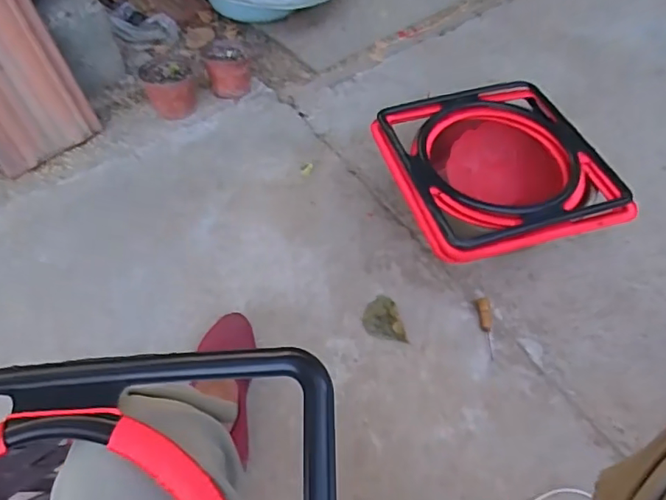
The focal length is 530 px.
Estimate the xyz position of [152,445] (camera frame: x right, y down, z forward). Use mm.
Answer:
(-97, 105, 286)

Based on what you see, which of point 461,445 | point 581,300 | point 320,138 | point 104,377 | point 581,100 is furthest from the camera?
point 581,100

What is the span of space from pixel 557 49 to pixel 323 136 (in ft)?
2.236

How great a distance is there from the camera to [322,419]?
0.275 m

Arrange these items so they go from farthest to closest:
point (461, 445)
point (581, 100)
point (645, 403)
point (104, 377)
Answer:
point (581, 100) > point (645, 403) > point (461, 445) > point (104, 377)

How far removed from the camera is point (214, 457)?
374mm

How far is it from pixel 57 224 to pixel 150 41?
0.633 meters

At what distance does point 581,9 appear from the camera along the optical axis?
1435 mm

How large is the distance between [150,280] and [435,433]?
1.676ft

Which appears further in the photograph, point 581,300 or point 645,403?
point 581,300

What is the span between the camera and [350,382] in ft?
2.554

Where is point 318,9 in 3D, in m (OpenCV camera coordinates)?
(-0.038, -0.636, 1.406)

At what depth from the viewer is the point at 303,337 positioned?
821 millimetres

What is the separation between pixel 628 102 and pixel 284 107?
31.76 inches

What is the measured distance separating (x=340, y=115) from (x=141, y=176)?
44.1cm

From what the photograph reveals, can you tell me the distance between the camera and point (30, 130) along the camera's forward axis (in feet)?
3.357

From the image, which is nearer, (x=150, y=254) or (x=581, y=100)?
(x=150, y=254)

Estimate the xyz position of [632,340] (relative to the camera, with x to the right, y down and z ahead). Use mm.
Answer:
(475, 143, 840)

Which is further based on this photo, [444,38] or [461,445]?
[444,38]

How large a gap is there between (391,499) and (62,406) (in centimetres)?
52.4

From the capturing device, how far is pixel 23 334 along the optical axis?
2.666 ft

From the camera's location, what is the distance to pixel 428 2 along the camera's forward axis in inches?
57.55

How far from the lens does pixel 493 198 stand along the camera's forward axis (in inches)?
42.11
